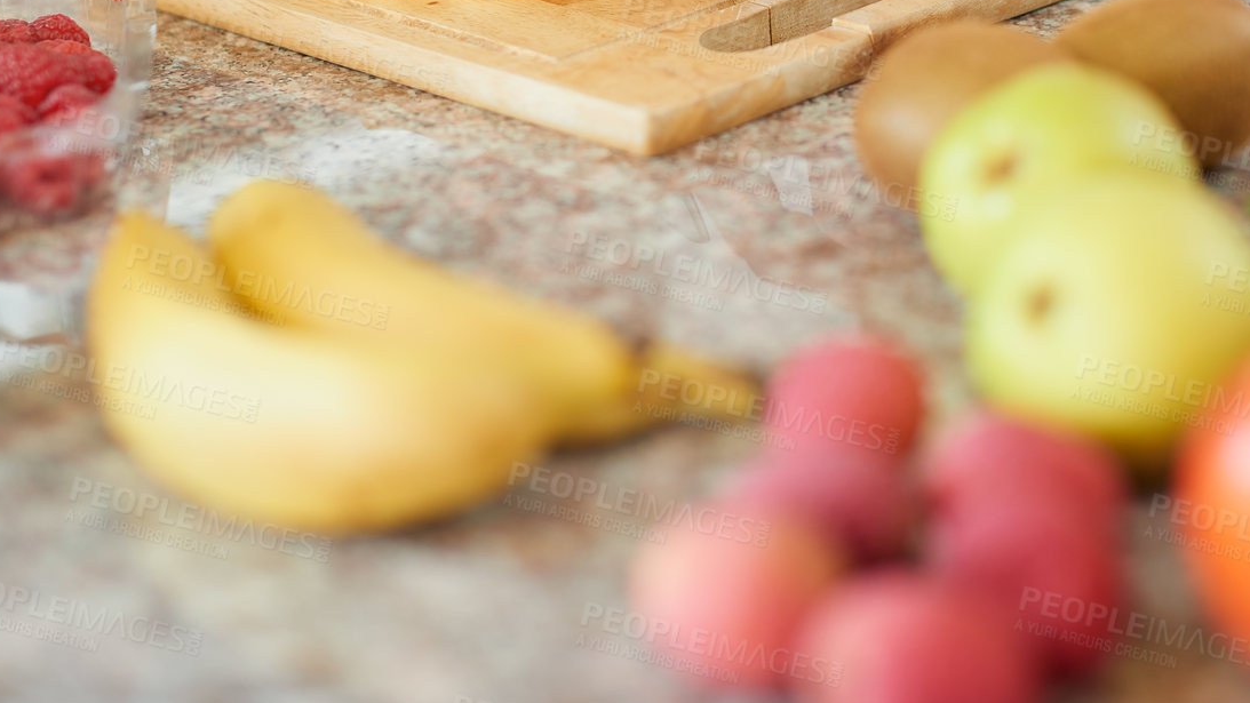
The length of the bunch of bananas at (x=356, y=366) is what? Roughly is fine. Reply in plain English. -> It comes to about 16 cm.
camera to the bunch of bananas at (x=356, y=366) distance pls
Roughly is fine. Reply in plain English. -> About 57 cm.
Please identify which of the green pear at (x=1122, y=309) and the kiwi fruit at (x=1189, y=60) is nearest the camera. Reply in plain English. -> The green pear, it seems.
